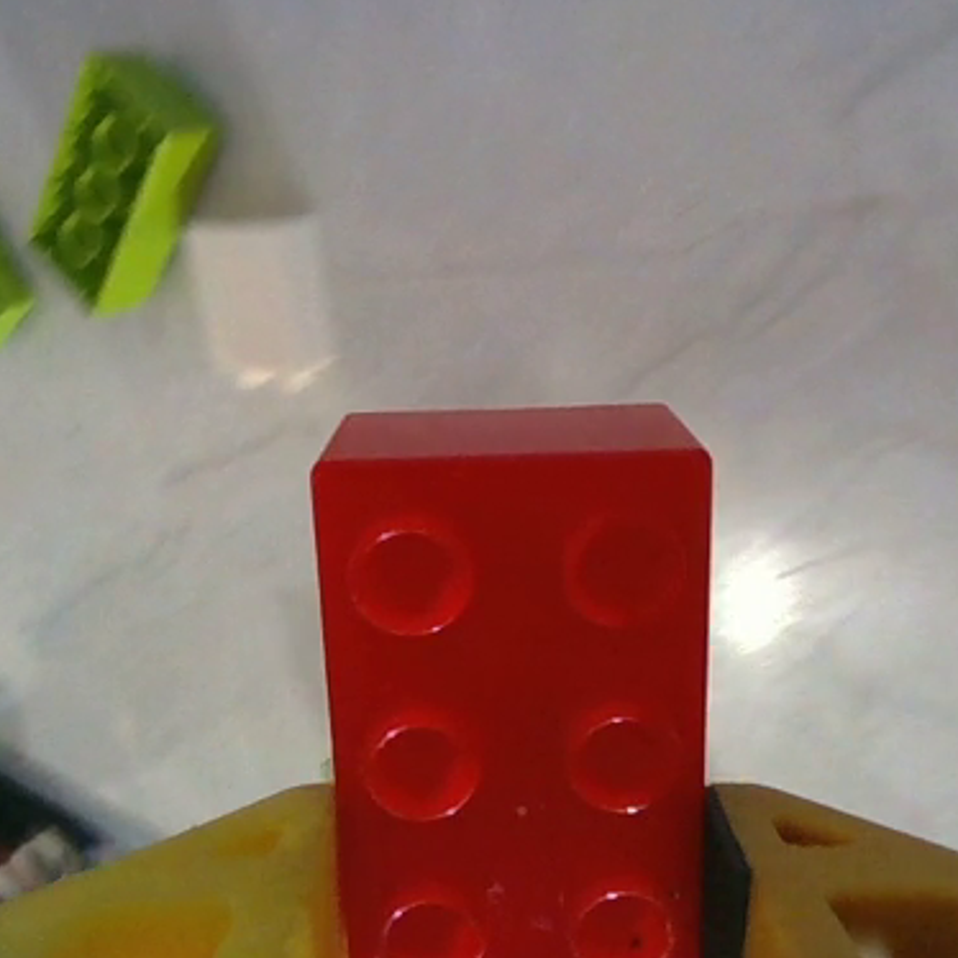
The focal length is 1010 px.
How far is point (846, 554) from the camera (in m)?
0.214
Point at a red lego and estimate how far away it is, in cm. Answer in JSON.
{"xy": [511, 552], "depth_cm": 8.0}
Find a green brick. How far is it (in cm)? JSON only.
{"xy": [142, 139], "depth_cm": 24.9}
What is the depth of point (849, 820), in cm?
8.1
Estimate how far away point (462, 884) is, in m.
0.085
